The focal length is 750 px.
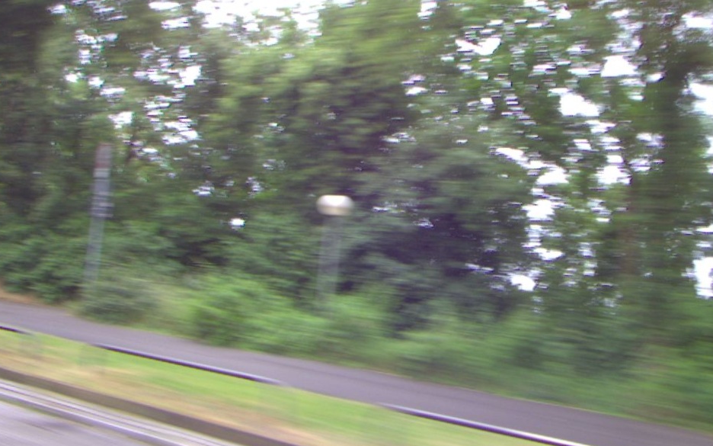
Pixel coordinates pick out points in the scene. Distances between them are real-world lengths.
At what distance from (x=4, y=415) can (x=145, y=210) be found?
716 inches

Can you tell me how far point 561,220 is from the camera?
3260 centimetres

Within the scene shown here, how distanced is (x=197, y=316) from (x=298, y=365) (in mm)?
3098

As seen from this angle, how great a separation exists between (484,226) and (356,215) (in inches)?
144

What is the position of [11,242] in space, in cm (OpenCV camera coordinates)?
(-1055, 66, 2396)

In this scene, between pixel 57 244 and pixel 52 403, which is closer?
pixel 52 403

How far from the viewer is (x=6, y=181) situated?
25.7m

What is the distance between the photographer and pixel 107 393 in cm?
838

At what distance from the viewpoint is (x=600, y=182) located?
30.6 meters

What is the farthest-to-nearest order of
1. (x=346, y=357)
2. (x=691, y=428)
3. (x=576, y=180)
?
(x=576, y=180) > (x=346, y=357) > (x=691, y=428)

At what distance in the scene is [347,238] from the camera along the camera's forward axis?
69.6 ft

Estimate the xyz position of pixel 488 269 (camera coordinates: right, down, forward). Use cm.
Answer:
(376, 126, 2107)

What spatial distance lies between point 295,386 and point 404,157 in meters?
13.0

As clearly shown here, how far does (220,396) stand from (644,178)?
824 centimetres

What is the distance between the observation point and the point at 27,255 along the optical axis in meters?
23.1

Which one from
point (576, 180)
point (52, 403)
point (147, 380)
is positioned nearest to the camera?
point (52, 403)

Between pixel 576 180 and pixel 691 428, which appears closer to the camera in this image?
pixel 691 428

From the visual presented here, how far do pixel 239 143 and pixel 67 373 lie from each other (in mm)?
16666

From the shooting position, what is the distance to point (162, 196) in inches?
1020

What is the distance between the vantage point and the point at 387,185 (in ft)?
73.4

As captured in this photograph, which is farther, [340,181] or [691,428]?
[340,181]

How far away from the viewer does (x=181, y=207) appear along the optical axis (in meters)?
27.2

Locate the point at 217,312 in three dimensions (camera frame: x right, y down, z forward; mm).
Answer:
(-2711, 1701, 14900)
